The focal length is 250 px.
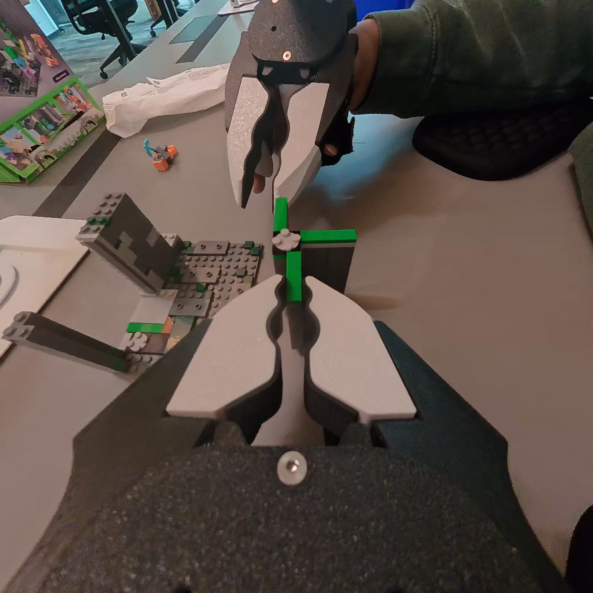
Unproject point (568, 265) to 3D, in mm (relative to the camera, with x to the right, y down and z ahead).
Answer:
(206, -24, 189)

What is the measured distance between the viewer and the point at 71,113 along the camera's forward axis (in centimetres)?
37.9

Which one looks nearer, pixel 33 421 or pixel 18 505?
pixel 18 505

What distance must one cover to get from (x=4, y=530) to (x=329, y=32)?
14.58 inches

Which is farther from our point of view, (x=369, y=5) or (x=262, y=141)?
(x=369, y=5)

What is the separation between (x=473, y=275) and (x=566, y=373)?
0.082 m

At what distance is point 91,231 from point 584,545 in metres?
0.310

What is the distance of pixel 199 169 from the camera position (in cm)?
32.1

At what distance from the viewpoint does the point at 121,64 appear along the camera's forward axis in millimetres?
2731

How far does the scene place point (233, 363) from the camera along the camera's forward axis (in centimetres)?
7.6

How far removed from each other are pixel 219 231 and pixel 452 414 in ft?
0.811

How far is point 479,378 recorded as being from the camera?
0.517ft

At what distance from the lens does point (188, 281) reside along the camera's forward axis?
220 millimetres

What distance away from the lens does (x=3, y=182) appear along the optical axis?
0.369 metres

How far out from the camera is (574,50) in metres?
0.221

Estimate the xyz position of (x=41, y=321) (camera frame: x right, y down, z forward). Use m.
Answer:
(-0.141, 0.014, 0.137)

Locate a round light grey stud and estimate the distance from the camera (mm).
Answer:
(285, 241), 142 mm

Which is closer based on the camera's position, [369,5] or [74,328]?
[74,328]

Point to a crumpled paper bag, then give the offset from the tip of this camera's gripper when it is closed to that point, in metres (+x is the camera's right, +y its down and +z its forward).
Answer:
(166, 96), offset (-0.192, -0.290, 0.228)
